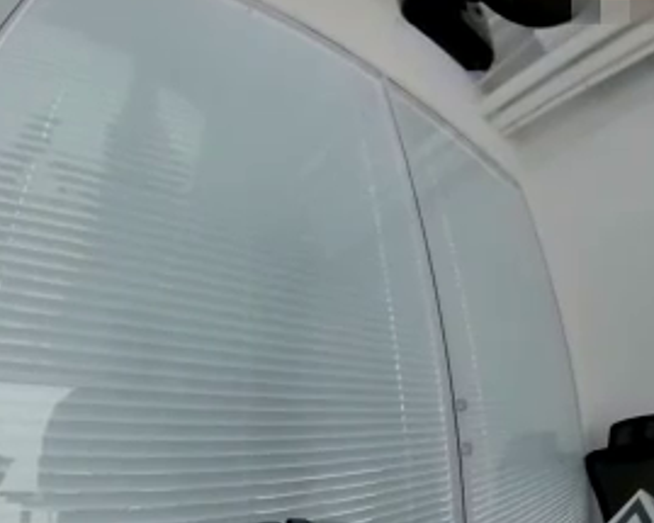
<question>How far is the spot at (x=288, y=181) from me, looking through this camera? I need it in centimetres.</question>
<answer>80.0cm</answer>
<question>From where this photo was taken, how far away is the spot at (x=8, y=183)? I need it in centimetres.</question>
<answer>43.5cm</answer>
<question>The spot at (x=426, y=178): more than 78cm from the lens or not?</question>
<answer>Yes</answer>
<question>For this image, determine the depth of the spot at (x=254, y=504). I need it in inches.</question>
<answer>18.0in</answer>
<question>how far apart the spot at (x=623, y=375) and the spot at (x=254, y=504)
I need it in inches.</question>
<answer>72.2in</answer>
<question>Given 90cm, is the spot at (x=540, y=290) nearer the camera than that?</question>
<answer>No</answer>
